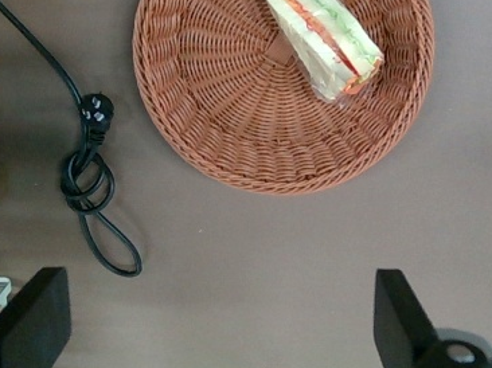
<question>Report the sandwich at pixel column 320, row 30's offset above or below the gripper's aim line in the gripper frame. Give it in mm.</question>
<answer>Shift 72mm up to line up.</answer>
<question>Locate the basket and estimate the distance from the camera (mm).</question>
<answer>column 221, row 104, 563mm</answer>
